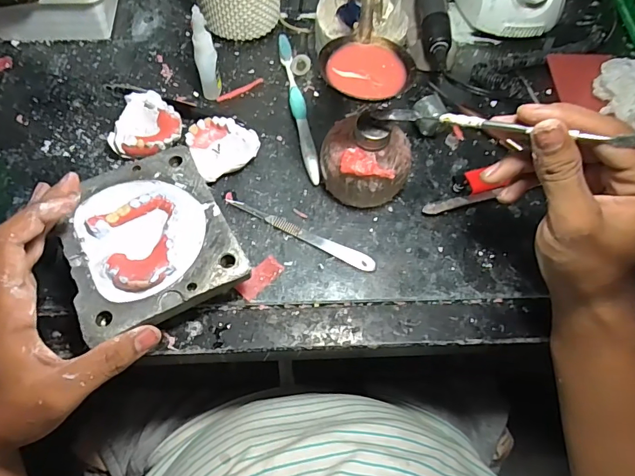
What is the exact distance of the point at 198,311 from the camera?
33.4 cm

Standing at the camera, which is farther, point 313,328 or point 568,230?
point 313,328

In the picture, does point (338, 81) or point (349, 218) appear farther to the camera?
point (349, 218)

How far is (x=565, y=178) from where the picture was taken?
25.5cm

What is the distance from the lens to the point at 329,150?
356 mm

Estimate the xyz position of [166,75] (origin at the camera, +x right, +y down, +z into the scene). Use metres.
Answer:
(-0.155, -0.167, 0.439)

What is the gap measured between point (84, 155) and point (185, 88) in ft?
0.389

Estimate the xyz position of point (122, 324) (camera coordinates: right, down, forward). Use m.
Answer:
(-0.127, 0.056, 0.283)

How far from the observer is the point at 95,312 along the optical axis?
28.6cm

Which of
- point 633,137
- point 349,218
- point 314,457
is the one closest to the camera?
point 633,137

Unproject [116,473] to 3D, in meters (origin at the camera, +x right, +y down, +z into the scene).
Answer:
(-0.206, 0.241, 0.446)

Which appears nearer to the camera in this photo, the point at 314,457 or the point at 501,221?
the point at 314,457

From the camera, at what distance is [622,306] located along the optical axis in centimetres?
27.5

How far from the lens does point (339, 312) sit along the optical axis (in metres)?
0.341

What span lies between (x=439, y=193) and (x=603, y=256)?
158 mm

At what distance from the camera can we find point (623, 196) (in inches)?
10.18

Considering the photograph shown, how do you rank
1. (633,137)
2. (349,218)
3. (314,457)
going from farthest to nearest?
(349,218)
(314,457)
(633,137)

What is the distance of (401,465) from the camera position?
1.037ft

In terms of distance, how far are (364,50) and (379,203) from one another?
12.6 centimetres

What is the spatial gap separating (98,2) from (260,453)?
435 mm

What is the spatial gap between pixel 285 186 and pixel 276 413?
19.4cm

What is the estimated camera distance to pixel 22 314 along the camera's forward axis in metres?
0.255

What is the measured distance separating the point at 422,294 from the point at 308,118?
0.202m
